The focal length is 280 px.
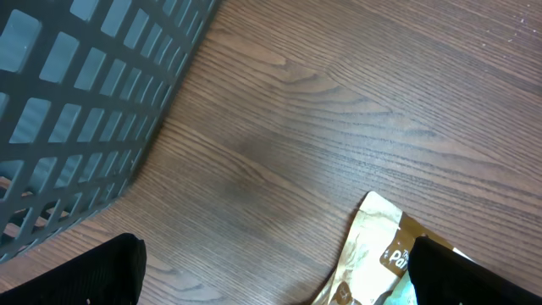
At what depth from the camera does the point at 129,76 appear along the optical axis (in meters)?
0.210

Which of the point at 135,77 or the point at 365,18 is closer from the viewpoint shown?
the point at 135,77

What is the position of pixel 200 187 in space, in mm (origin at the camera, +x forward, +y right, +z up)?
(330, -87, -41)

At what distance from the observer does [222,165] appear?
32.7 cm

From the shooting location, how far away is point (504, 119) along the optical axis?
299 millimetres

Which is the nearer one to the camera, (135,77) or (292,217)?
(135,77)

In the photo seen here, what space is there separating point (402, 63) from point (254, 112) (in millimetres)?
176

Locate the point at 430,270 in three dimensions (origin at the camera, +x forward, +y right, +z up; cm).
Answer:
(8.3, 4.8, -3.6)

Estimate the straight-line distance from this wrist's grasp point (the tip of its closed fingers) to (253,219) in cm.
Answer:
23.5

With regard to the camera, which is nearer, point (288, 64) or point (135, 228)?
point (288, 64)

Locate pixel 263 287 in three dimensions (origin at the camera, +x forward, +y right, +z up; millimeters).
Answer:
(326, -11, -160)

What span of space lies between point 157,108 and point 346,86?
209 millimetres

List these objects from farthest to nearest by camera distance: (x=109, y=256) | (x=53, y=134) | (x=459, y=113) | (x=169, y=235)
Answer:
(x=169, y=235) → (x=459, y=113) → (x=53, y=134) → (x=109, y=256)

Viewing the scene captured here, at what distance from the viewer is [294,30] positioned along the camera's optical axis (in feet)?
1.035

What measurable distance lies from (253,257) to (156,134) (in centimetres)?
18.9

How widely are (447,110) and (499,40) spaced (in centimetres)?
9.4

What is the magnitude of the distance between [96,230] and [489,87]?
1.621 feet

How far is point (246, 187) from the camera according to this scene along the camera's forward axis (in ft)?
1.066

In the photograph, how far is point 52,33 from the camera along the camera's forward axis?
5.13 inches

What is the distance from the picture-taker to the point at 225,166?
326mm

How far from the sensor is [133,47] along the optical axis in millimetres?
198

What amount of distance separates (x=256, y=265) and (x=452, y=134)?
0.886 ft

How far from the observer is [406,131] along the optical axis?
0.308 m

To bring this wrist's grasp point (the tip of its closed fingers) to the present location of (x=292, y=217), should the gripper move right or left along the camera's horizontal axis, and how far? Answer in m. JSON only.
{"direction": "right", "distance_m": 0.024}

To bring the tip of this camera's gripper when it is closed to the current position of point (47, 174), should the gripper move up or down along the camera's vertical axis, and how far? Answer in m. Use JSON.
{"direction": "up", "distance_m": 0.021}

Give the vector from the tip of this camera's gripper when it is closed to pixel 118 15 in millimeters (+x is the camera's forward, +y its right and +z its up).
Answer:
(75, -96, 120)

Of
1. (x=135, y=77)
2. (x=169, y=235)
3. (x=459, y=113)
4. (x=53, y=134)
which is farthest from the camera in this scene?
(x=169, y=235)
